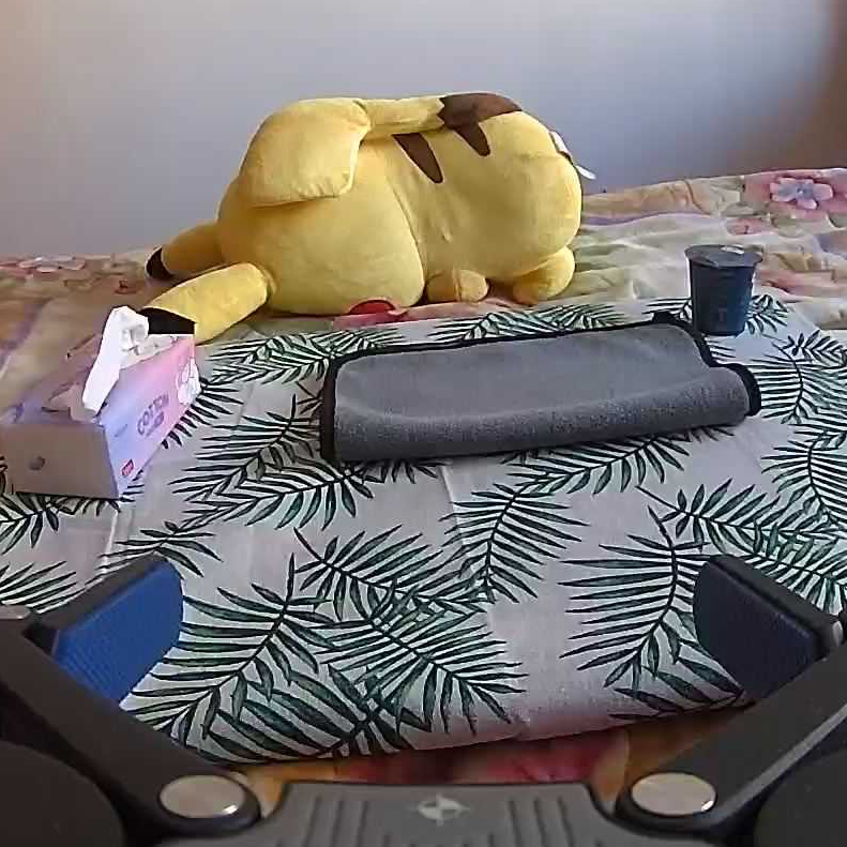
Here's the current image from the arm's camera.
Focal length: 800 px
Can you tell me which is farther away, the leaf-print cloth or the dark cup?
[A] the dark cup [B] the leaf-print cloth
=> [A]
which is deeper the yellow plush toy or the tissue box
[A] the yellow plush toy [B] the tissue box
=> [A]
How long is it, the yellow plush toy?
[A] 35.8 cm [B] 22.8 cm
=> [A]
